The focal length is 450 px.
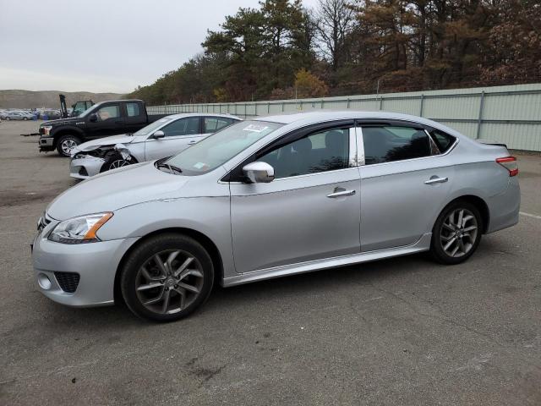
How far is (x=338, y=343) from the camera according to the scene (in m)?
3.12

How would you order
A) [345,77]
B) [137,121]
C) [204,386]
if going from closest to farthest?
[204,386] < [137,121] < [345,77]

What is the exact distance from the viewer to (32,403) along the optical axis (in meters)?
2.54

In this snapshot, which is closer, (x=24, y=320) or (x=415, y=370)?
(x=415, y=370)

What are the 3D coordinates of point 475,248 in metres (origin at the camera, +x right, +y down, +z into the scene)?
(2.13, 0.47, 4.66)

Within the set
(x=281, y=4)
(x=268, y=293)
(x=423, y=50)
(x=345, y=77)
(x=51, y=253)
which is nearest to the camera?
(x=51, y=253)

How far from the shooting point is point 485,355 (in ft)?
9.73

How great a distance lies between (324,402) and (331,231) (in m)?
1.60

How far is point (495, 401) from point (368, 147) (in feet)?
7.52

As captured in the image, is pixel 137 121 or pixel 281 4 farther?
pixel 281 4

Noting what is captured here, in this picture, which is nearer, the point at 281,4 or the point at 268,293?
the point at 268,293

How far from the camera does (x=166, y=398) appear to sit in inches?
101

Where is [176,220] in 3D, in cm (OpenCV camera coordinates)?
(-69, 13, 329)

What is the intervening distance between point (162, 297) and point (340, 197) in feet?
5.45

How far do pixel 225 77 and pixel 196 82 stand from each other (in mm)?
21539

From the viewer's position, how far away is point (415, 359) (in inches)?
115

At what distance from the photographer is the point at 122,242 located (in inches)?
125

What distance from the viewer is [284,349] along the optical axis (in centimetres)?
306

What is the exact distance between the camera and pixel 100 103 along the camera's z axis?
1425 centimetres

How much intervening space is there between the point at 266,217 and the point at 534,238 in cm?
370

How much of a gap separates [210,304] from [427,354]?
1730 millimetres

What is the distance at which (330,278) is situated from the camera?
14.1 ft

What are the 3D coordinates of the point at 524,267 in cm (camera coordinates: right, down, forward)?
(254, 65, 450)
